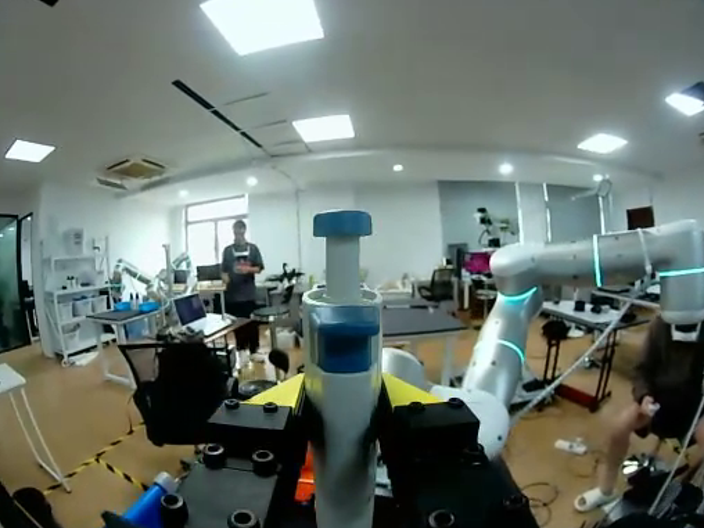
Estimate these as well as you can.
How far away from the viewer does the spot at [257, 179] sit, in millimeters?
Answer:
about 4471 mm
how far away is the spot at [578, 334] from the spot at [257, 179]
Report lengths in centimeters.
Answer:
about 552.0 cm
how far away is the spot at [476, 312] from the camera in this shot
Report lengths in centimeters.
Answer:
about 463.2 cm
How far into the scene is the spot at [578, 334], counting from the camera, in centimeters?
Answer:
about 324.2 cm
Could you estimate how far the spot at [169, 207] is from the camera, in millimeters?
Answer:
about 5368 mm
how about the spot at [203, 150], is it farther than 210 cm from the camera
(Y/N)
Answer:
Y
